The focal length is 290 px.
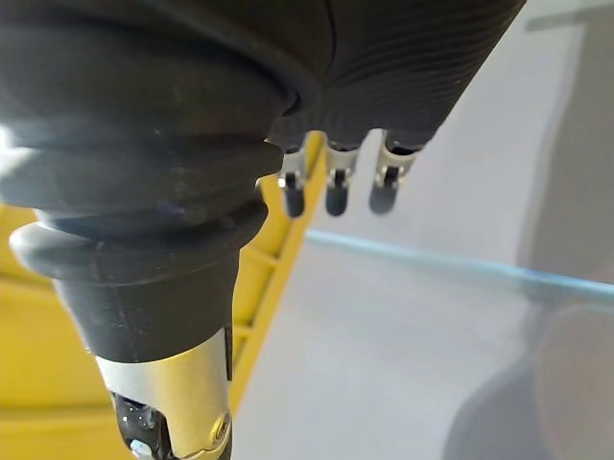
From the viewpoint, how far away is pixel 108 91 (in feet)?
0.134

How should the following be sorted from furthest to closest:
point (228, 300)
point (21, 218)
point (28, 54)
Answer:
point (21, 218)
point (228, 300)
point (28, 54)

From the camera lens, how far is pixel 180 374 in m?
0.089

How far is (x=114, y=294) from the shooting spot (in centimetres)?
6.3

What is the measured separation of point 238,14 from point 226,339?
85 mm

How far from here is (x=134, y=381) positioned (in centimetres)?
8.4

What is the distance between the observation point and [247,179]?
6.3 centimetres

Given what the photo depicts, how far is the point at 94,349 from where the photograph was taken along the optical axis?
74 millimetres

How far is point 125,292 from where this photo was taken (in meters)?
0.066

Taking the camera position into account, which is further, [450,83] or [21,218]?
[21,218]

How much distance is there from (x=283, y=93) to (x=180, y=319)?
0.066 metres

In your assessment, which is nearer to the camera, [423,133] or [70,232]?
[70,232]

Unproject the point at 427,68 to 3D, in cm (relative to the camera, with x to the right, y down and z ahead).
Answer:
(2.9, -4.0, 6.7)

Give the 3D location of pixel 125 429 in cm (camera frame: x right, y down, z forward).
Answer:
(-5.1, 5.4, 8.4)

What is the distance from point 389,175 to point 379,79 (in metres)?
0.077

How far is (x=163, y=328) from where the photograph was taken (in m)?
0.082

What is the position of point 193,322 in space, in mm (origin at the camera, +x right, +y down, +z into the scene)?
(-32, 23, 86)

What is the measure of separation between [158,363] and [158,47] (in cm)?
8.0

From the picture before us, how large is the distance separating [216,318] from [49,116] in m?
0.064

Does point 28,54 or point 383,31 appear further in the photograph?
point 383,31

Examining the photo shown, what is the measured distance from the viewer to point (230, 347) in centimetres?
9.9

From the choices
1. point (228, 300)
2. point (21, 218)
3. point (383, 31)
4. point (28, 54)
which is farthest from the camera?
point (21, 218)
